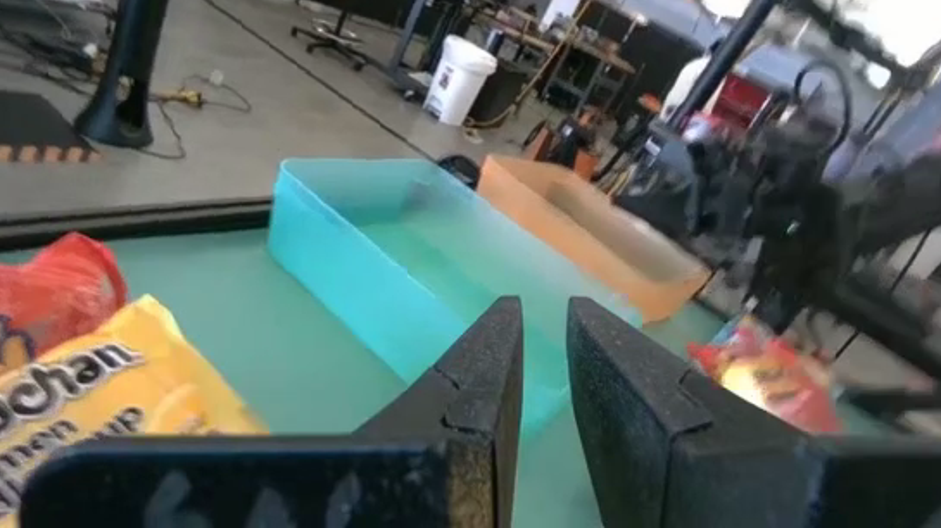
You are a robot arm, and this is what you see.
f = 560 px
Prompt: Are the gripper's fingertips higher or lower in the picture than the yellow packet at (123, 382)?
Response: higher

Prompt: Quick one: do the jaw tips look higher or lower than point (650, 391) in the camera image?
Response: higher

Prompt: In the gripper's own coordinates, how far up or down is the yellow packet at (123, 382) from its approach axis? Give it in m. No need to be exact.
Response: down 0.07 m

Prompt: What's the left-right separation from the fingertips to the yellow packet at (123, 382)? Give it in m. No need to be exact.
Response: left 0.15 m

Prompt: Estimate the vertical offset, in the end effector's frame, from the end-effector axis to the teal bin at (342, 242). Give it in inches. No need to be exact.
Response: down 3 in

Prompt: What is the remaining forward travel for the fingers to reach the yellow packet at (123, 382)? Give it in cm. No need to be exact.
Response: ~8 cm

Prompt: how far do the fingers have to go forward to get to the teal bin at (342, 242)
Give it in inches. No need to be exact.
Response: ~10 in

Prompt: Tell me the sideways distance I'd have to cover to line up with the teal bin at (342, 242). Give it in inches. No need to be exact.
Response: left 4 in

